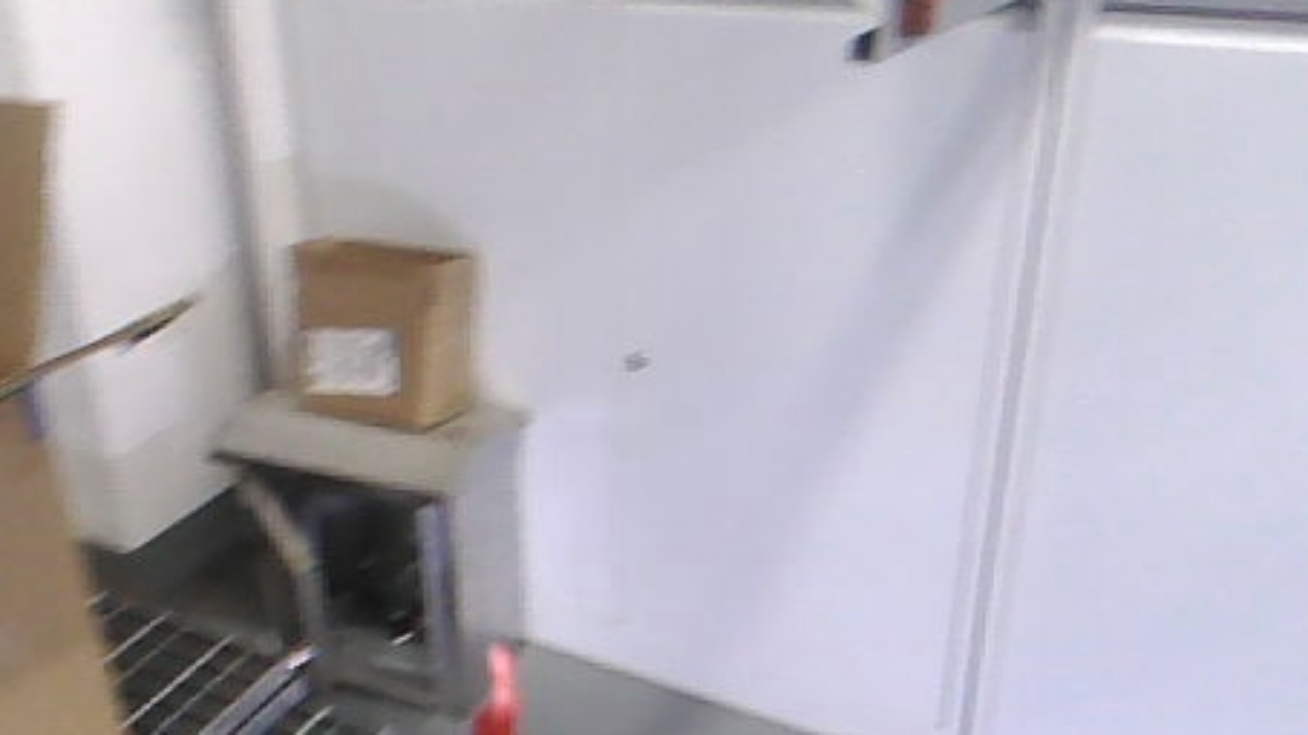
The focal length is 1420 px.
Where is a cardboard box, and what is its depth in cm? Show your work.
Location: (387, 312)
Edges: (384, 246), (384, 425)
Apparent span = 425 - 246 = 179 px
Actual span: about 20.6 cm
Depth = focal length * actual span / apparent span = 1420 * 20.6 / 179 = 163.4 cm
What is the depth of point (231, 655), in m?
1.56
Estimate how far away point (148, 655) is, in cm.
156.5
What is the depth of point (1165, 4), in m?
1.16
